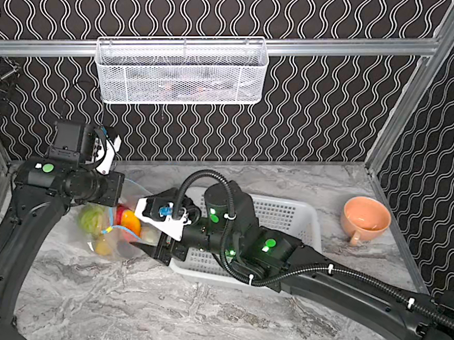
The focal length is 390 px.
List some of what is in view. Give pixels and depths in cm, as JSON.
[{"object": "orange ceramic cup", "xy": [362, 218], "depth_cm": 106.5}]
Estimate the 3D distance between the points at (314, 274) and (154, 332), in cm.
48.0
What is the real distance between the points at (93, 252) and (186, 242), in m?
0.42
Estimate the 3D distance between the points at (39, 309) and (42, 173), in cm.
49.6
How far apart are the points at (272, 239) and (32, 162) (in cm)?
36.9
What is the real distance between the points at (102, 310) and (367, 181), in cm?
87.4
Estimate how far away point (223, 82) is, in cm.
97.7
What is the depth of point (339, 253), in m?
1.03
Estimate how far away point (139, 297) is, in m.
0.95
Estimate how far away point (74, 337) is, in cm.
88.6
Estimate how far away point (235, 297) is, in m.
0.95
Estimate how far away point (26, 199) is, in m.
0.53
